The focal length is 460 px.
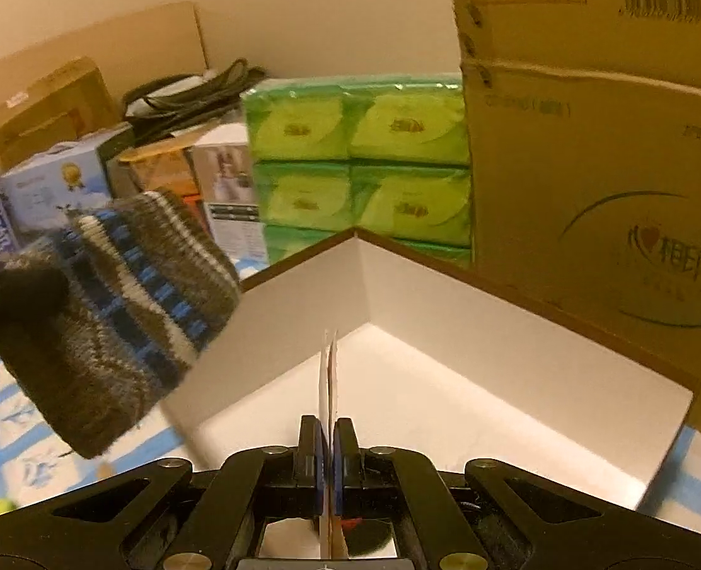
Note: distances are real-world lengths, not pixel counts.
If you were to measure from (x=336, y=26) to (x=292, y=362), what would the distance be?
1.061 m

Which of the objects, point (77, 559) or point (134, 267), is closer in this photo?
point (77, 559)

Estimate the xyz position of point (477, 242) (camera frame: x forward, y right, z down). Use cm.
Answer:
(45.5, 12.6, -4.3)

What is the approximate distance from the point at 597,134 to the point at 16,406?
0.670 metres

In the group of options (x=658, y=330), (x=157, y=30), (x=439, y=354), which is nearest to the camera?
(x=658, y=330)

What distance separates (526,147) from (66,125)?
139.4 cm

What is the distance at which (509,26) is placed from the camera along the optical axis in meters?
0.313

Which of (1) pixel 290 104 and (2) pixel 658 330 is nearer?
(2) pixel 658 330

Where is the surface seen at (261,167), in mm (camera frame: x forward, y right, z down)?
(551, -106, -143)

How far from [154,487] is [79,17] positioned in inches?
74.82

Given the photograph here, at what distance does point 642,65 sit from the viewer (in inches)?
9.71

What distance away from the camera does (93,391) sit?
169 mm

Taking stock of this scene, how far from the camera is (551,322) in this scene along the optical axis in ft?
1.050

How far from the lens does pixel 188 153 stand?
2.261 ft

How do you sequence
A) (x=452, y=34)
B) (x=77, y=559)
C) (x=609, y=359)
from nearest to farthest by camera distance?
(x=77, y=559) < (x=609, y=359) < (x=452, y=34)

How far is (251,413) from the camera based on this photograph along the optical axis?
43.5cm

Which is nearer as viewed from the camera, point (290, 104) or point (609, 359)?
point (609, 359)

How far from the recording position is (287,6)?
1.253 metres

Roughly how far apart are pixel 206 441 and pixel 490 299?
0.930 ft

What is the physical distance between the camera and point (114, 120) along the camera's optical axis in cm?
138.7

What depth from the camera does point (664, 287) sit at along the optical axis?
30.6 cm

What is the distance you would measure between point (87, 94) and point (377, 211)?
4.223 feet

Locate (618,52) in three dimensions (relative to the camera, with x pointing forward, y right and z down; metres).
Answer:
(0.255, 0.183, -0.160)
